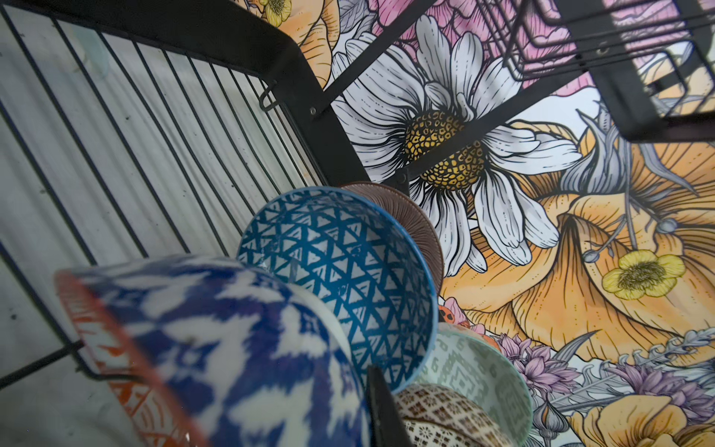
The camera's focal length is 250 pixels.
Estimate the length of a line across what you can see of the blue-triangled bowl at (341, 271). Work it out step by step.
Real size ≈ 10.6 cm
Edges: (275, 198), (431, 353)
Size in the image = √((431 - 275)² + (353 - 198)²) = 220 px
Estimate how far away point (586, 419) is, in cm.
36.2
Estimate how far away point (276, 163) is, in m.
0.245
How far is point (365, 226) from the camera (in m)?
0.159
